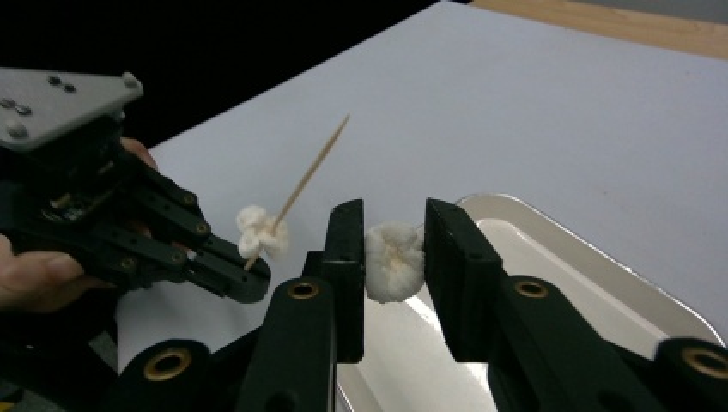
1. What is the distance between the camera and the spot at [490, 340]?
Approx. 0.075 m.
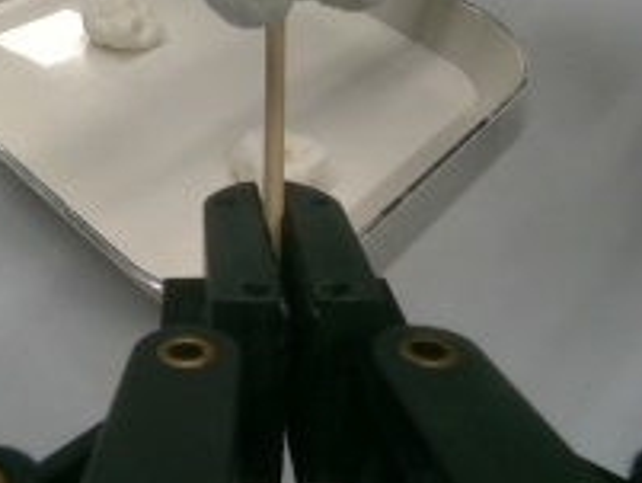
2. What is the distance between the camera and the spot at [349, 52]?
Approx. 0.230 m.
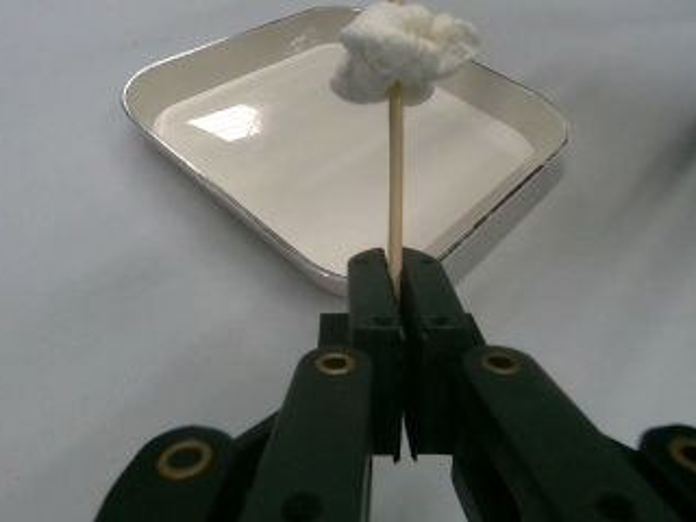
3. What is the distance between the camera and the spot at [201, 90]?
Approx. 0.219 m.
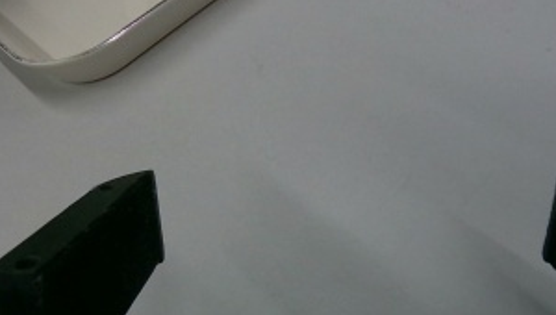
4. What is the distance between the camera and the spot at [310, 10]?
Approx. 0.184 m.
